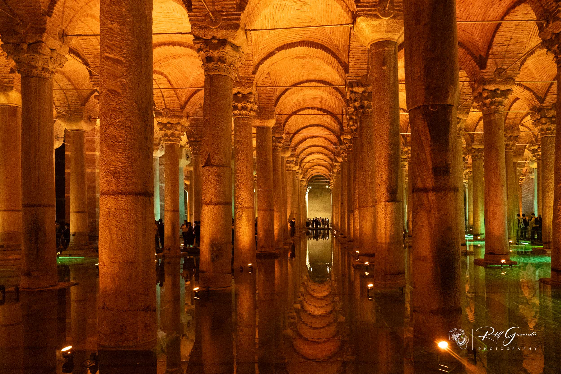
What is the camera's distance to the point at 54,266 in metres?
9.94

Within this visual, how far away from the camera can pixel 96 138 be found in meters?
25.1

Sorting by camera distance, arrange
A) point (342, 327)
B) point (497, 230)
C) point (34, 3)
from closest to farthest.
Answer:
point (342, 327) < point (34, 3) < point (497, 230)

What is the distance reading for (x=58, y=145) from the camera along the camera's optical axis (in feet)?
81.7

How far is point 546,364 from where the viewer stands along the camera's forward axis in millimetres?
4551

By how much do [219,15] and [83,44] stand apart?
20.0ft

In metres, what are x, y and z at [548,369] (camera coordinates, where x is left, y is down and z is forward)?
(-2.63, 1.80, 4.38)

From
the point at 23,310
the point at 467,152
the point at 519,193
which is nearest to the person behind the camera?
the point at 23,310

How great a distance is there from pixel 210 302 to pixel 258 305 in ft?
3.25

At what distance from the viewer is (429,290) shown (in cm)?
499

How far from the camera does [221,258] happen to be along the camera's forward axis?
32.2 feet

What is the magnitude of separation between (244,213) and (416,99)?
774cm

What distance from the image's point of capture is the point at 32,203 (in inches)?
376

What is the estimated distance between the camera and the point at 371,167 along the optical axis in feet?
40.0

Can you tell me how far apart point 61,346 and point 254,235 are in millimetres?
7504

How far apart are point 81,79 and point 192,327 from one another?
14.3 m

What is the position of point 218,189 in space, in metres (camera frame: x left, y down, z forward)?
(1.35, 0.05, 9.67)

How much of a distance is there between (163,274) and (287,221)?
13.9 meters

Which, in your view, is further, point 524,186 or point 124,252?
point 524,186

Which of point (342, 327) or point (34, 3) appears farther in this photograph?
point (34, 3)

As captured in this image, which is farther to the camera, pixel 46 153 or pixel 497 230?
pixel 497 230

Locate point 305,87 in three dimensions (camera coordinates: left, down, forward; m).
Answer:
(-0.97, -3.92, 17.47)

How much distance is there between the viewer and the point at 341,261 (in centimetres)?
1525
